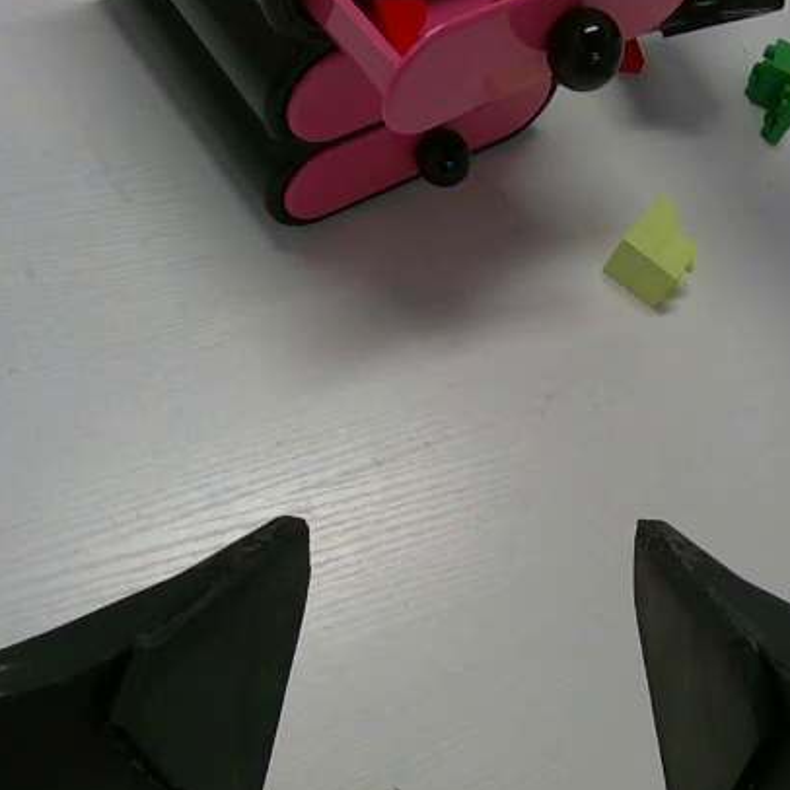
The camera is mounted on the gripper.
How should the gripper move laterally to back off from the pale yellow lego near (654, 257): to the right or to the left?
left

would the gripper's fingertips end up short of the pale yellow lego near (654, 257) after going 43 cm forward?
no

